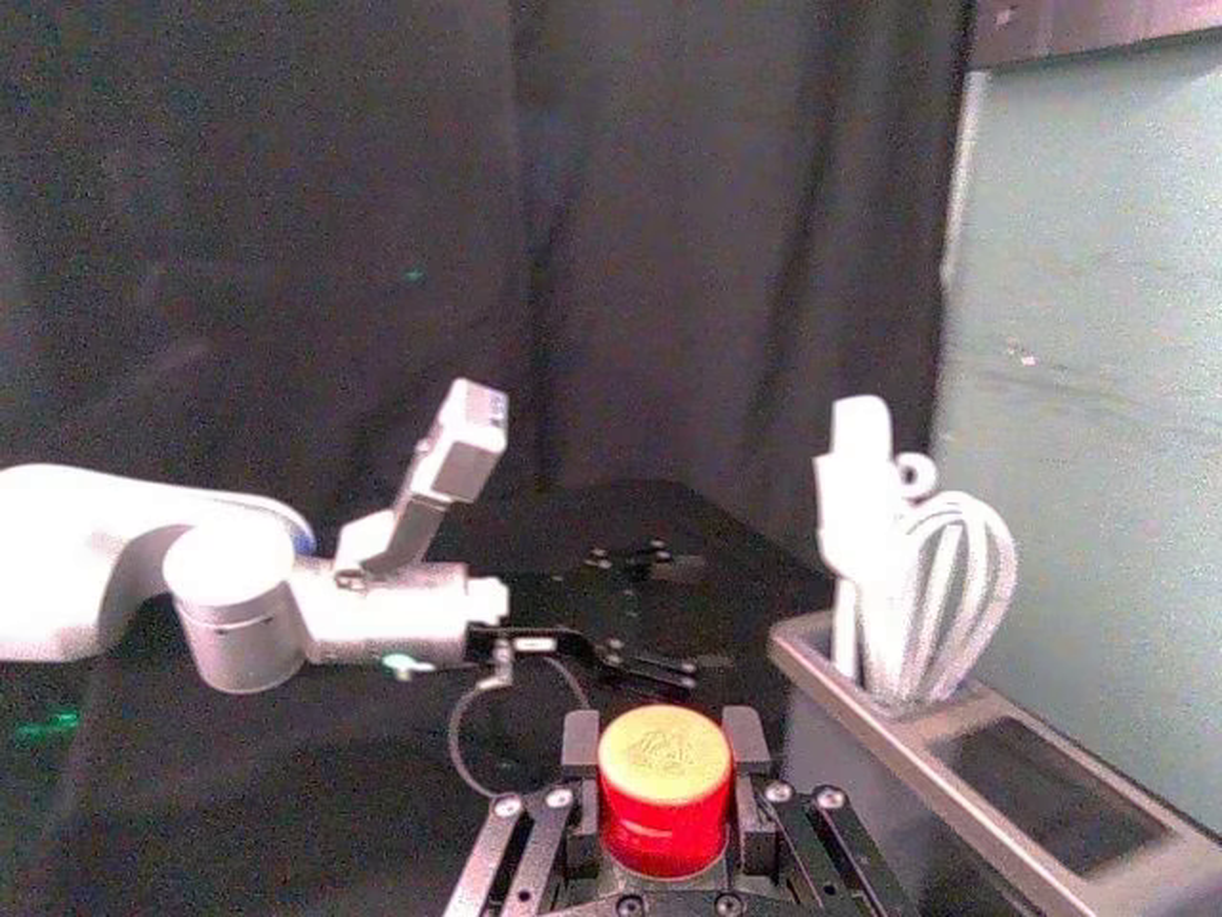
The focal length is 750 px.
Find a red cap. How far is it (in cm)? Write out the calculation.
Location: (663, 755)
Endpoints: (602, 791), (728, 791)
Size in pixels = 728 - 602 = 126 px
Physical size: about 2.2 cm
Depth = focal length * physical size / size in pixels = 750 * 2.2 / 126 = 13.1 cm
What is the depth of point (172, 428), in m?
0.742
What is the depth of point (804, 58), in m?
0.794
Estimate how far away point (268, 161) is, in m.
0.676
